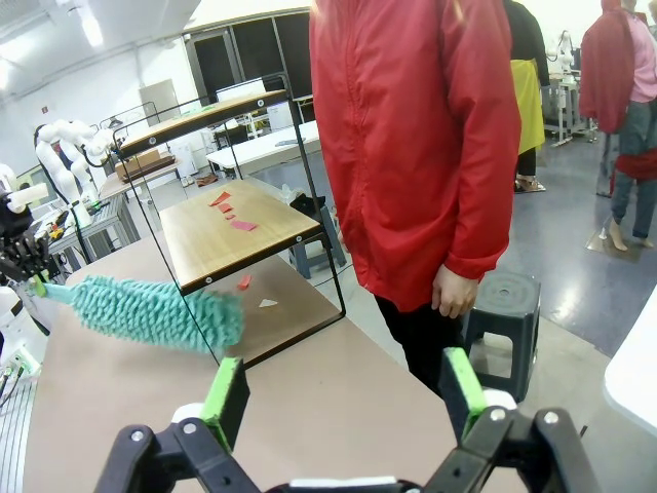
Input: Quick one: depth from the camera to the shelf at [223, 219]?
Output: Looks like 59.7 centimetres.
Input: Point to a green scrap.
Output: I can't tell, because I don't see any green scrap.
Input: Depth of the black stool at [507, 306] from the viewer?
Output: The black stool at [507, 306] sits about 107.3 centimetres away.
